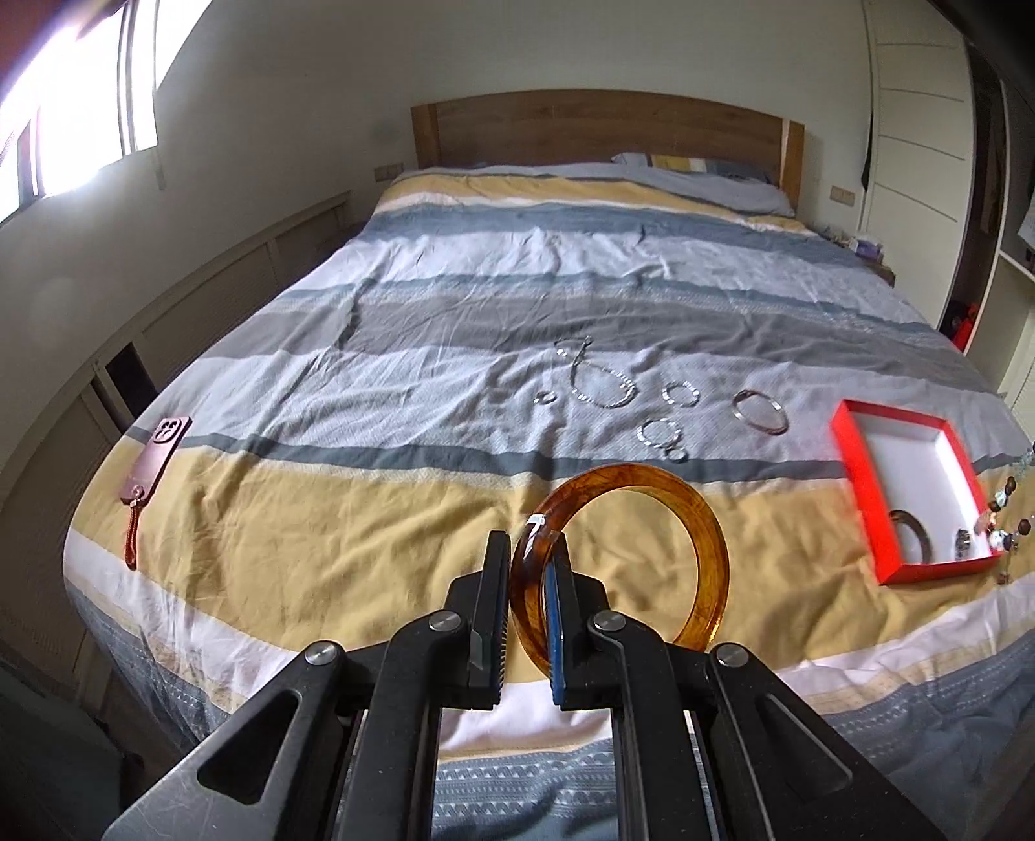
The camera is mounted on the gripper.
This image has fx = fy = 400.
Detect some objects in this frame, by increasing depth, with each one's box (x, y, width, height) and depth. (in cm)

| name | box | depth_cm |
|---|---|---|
| striped pillow | [611, 152, 161, 32] | 129.5 |
| wooden headboard | [411, 89, 394, 120] | 139.1 |

